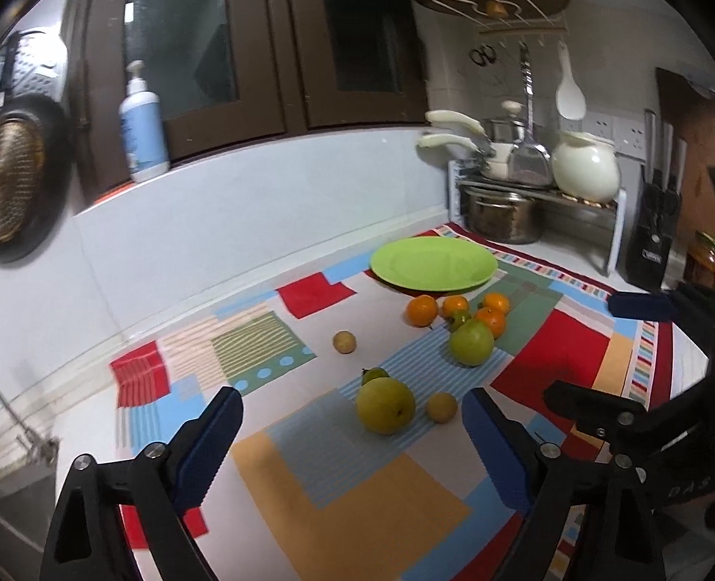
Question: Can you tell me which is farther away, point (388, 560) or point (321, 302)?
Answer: point (321, 302)

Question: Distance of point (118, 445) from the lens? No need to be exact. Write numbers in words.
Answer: twenty-one centimetres

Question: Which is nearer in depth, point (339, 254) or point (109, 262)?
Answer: point (109, 262)

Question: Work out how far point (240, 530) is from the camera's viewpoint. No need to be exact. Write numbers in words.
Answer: sixteen centimetres

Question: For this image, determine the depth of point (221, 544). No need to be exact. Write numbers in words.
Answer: fourteen centimetres

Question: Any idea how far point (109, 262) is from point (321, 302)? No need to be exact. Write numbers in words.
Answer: thirty-three centimetres

